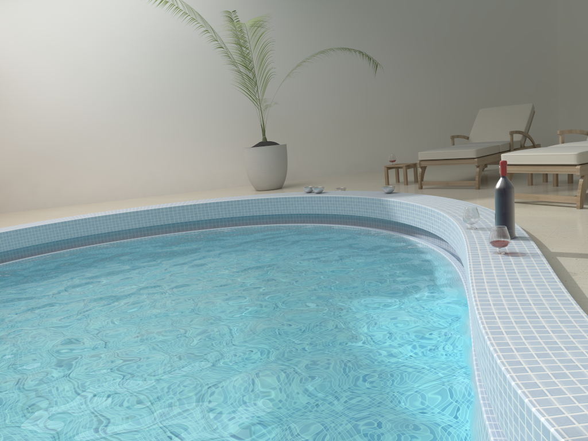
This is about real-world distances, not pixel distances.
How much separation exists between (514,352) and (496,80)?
838 cm

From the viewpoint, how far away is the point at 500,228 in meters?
2.51

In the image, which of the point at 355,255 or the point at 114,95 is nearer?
the point at 355,255

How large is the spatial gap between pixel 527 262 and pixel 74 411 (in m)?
2.09

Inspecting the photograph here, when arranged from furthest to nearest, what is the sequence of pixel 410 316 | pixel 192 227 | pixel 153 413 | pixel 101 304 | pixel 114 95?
pixel 114 95 > pixel 192 227 > pixel 101 304 > pixel 410 316 > pixel 153 413

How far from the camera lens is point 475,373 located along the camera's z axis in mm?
2077

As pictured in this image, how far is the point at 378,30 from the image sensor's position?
844 cm

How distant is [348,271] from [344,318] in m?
0.94

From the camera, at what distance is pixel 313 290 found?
3371 millimetres

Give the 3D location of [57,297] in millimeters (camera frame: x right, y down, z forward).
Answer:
(-1789, 579, 3846)

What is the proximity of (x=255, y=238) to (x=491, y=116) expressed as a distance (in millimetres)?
3657

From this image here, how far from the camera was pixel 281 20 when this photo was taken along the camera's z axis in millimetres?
8196

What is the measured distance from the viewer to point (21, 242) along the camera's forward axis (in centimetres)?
542

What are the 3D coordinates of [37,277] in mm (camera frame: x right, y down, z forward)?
(-2302, 508, 4573)

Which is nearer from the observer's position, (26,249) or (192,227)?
(26,249)

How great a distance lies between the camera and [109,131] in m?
8.08

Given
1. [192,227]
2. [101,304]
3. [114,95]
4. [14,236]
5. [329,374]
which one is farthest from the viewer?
[114,95]

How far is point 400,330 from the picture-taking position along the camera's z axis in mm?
2585

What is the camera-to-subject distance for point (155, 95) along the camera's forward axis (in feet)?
26.6

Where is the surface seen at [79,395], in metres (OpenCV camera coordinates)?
(-0.94, 0.77, 2.23)

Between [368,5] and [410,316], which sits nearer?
[410,316]

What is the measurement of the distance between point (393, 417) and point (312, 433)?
30cm

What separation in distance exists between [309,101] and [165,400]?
694 cm
